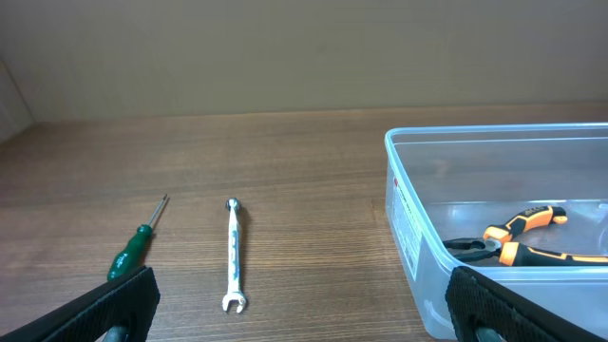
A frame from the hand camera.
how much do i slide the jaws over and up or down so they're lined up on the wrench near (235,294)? left 6.1 cm, down 14.4 cm
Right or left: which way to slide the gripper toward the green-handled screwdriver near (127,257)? left
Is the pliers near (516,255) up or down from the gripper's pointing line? down
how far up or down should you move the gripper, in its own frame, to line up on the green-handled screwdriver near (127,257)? down 13.4 cm
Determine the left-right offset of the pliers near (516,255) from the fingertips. right 19.3 cm
